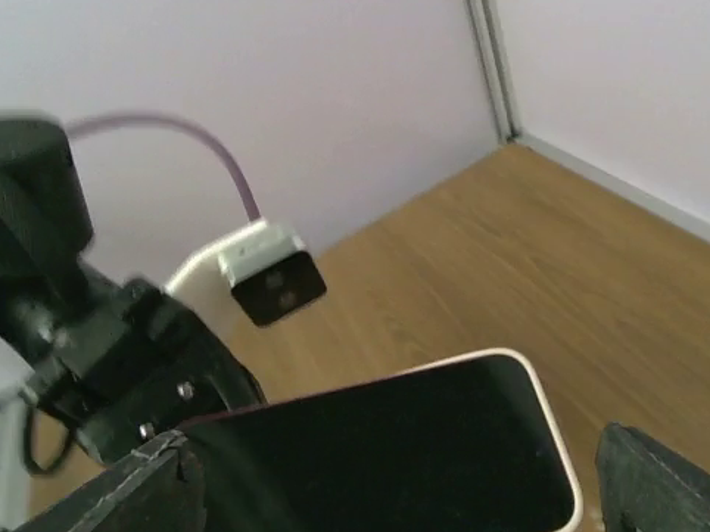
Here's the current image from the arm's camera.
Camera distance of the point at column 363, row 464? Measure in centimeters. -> Around 21.5 cm.
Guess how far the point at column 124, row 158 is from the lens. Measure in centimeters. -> Around 65.8 cm.
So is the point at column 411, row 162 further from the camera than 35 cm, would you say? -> Yep.
